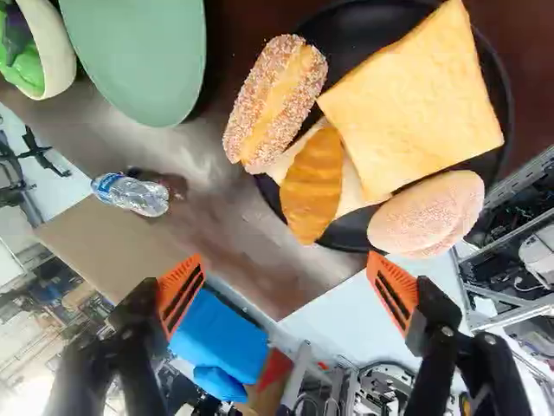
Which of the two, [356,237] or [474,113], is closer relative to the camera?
[474,113]

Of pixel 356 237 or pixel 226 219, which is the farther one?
pixel 226 219

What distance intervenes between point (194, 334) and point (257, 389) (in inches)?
41.39

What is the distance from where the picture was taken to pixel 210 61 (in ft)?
0.784

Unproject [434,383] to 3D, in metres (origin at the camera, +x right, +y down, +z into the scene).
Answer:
(0.062, 0.069, 0.082)

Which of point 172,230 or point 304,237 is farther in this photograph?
point 172,230

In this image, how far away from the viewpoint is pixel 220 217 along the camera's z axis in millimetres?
374

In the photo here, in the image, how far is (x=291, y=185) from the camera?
0.211m

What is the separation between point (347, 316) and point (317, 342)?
0.664 meters

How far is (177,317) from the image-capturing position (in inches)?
5.45

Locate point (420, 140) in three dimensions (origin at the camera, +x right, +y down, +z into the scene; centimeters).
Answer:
(11.0, -6.1, 16.6)

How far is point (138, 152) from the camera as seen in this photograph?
0.376 meters

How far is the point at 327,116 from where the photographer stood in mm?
181

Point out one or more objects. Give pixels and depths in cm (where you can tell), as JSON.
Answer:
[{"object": "seeded roll", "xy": [275, 103], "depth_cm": 17.3}, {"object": "round bun", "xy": [427, 215], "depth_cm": 17.3}, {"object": "clear bottle", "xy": [132, 193]}, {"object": "black plate", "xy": [346, 240], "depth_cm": 27.8}, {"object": "croissant", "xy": [313, 186], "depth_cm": 20.1}, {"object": "empty green plate", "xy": [143, 53], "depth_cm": 26.1}]

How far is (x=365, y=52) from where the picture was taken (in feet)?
0.574

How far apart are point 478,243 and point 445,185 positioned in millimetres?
906

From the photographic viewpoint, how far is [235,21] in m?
0.206

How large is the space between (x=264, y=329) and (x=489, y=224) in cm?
223.5
